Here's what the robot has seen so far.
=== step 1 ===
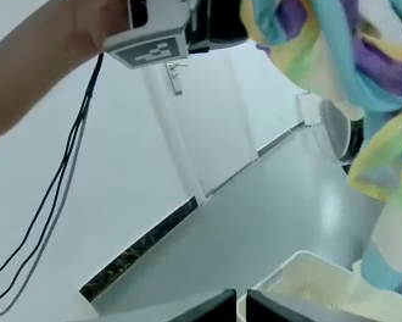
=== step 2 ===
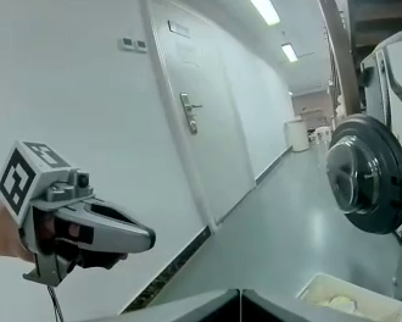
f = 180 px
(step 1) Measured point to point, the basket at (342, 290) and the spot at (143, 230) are one hundred four centimetres apart.
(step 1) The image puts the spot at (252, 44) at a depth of two hundred sixty centimetres.
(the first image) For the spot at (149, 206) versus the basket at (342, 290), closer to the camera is the basket at (342, 290).
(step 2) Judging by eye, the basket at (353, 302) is thirty-five centimetres from the camera.
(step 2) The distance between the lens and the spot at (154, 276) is ninety-eight centimetres.
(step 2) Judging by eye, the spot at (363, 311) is thirty-four centimetres from the camera.
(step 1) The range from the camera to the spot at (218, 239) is eighty-nine centimetres.
